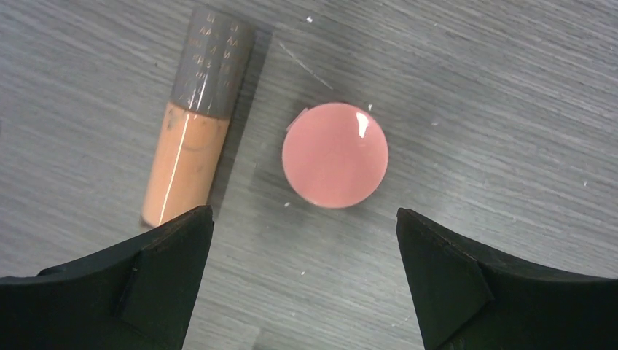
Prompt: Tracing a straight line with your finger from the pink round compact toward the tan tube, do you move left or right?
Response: Left

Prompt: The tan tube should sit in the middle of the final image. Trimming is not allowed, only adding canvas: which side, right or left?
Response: Left

